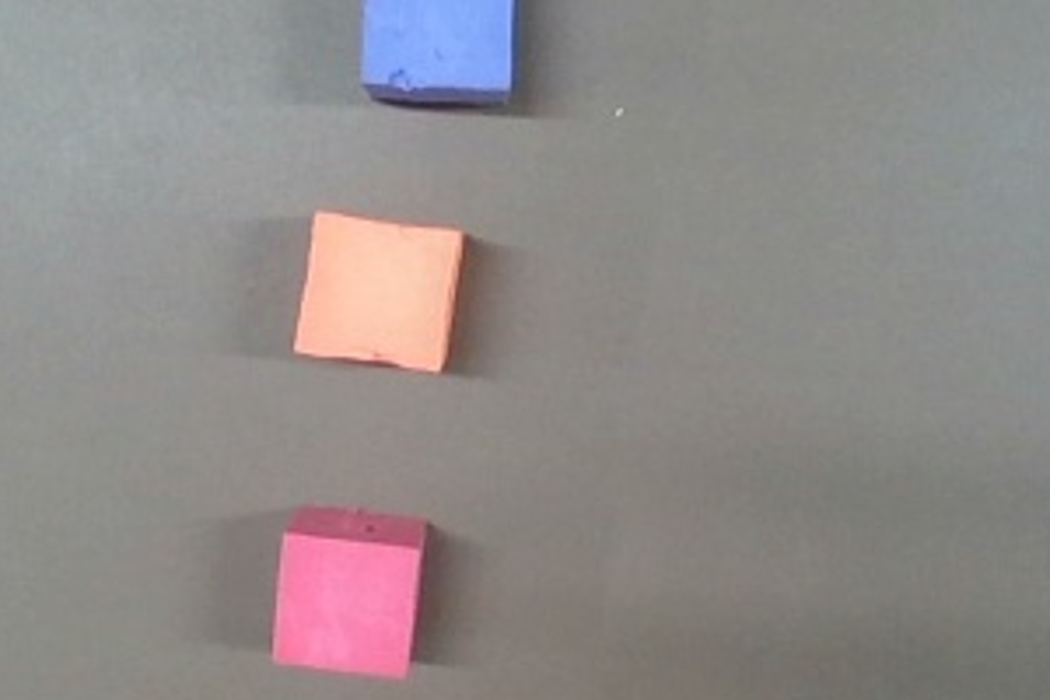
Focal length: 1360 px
Question: Treating the image as a 2D array with row 0 at the bottom, is the purple cube at (435, 19) in a higher-numbered row than the red-pink cube at (351, 593)?
Answer: yes

Question: If the right half of the photo were blacked out, could you still see the red-pink cube at (351, 593)?
Answer: yes

